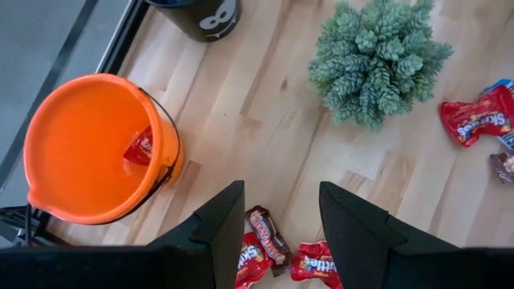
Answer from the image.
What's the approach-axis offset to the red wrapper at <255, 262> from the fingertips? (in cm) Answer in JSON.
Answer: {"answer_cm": 18.0}
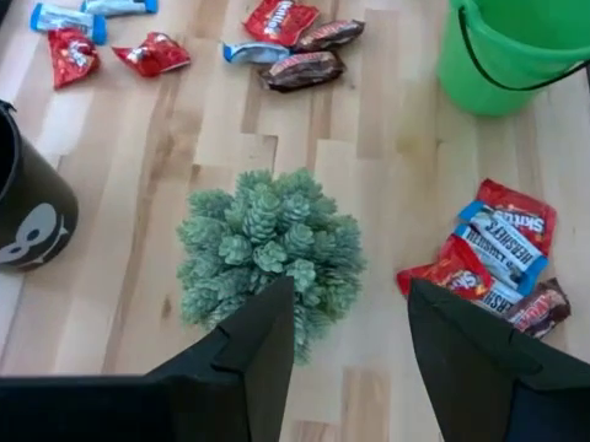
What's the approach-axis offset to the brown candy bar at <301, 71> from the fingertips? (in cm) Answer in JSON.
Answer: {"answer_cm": 38.6}
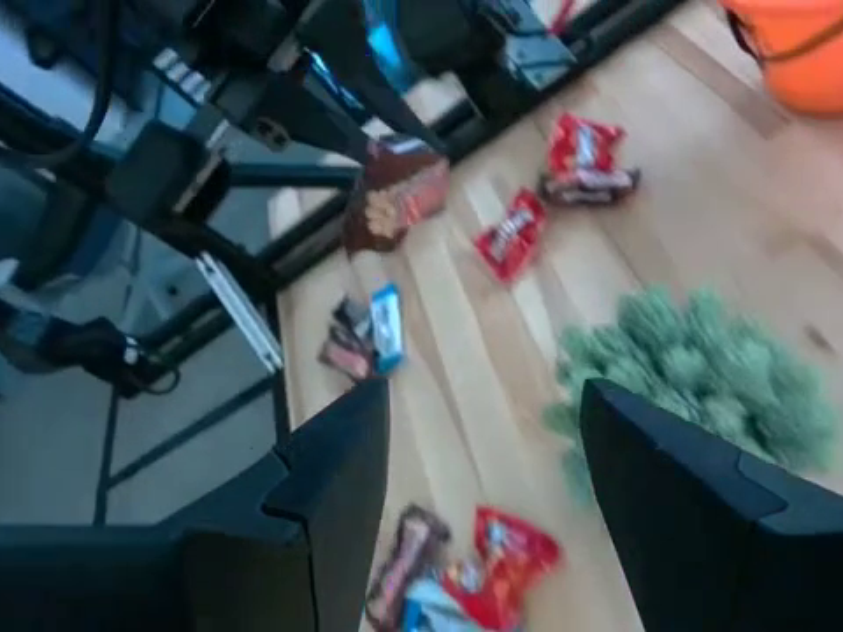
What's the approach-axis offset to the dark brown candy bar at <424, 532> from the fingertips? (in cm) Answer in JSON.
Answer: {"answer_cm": 25.5}
